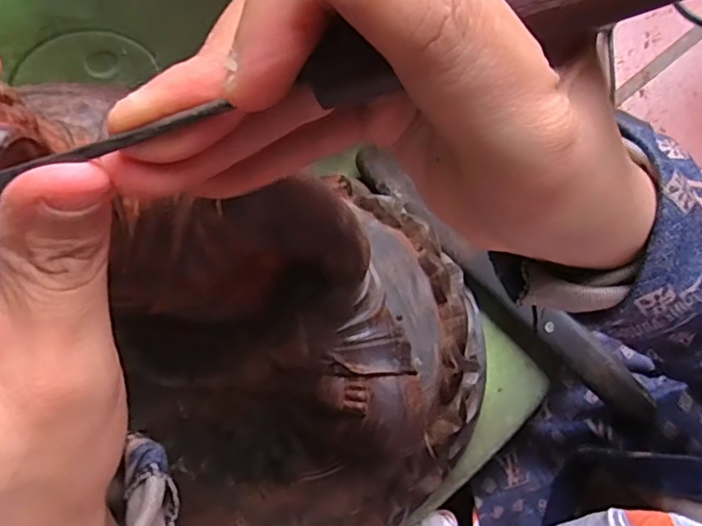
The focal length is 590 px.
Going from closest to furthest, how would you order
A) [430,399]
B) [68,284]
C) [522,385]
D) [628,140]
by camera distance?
[68,284] < [628,140] < [430,399] < [522,385]

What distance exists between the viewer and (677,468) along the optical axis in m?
0.251

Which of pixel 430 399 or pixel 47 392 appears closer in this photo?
pixel 47 392

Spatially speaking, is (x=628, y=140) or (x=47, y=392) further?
(x=628, y=140)

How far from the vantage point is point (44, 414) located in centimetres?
14.4

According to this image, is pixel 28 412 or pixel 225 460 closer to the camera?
pixel 28 412

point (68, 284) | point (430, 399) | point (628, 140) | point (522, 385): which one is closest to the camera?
point (68, 284)

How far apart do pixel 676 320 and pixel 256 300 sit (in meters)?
0.168

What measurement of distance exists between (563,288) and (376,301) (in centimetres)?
12.7

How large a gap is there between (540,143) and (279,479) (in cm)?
26.6

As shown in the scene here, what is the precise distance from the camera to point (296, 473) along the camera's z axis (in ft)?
1.053

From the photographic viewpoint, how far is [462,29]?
0.092 m

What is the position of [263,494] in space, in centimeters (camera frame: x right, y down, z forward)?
(-4.2, 11.8, 32.6)

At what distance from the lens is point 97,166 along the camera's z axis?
0.127 m

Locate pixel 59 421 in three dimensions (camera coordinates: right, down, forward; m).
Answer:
(-0.062, 0.034, 0.146)

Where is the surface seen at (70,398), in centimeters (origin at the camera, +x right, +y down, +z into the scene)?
(-5.9, 2.9, 14.5)

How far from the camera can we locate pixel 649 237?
0.154 m

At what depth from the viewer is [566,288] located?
0.562ft

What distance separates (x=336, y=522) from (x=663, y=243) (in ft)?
0.757

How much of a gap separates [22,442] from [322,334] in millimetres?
140

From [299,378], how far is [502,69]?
206mm

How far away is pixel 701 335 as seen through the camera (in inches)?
8.76

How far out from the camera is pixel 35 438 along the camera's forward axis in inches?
5.71
